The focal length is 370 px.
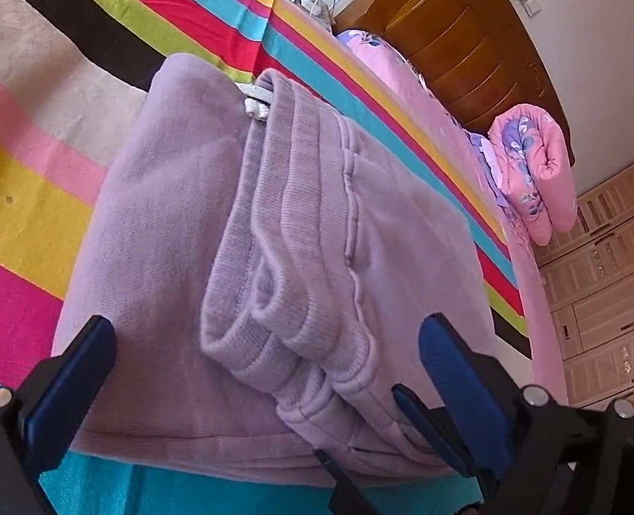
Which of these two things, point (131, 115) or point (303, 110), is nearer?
point (131, 115)

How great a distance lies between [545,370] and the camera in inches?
46.89

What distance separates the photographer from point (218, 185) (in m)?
0.162

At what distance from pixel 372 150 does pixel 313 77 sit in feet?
0.546

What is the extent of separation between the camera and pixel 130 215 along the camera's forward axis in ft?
0.428

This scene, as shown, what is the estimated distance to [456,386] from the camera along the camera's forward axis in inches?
3.58

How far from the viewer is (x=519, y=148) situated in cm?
149.4

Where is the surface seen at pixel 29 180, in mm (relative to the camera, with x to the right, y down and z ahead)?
(-121, -30, 120)

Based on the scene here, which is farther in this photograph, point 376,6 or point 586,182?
point 586,182

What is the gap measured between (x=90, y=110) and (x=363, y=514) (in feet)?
0.739

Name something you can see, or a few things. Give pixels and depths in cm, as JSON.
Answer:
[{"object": "rolled pink quilt", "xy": [539, 176], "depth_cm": 139.8}]

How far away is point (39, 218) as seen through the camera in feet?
0.396

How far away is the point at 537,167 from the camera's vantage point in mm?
1408

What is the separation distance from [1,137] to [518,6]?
1.977 metres

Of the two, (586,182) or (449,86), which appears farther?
(586,182)

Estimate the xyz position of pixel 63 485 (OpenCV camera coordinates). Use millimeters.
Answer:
(-90, 92, 96)

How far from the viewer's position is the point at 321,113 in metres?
0.217

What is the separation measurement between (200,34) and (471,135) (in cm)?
169.8
